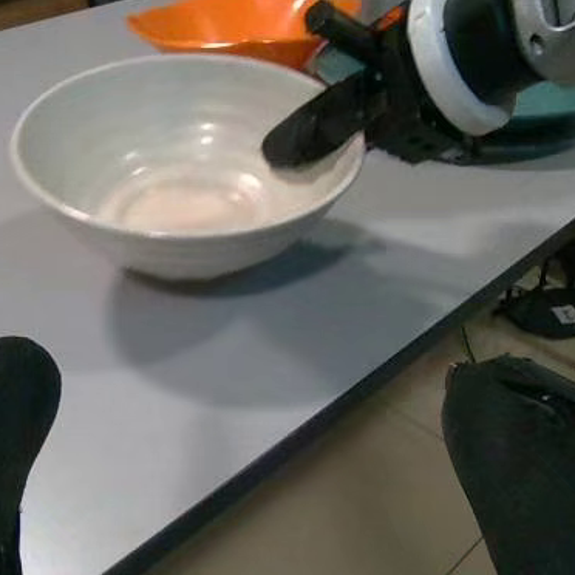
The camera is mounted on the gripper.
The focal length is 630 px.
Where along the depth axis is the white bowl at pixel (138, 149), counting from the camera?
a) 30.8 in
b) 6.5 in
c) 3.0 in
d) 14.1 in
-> d) 14.1 in
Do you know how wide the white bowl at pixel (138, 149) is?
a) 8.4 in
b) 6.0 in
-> b) 6.0 in
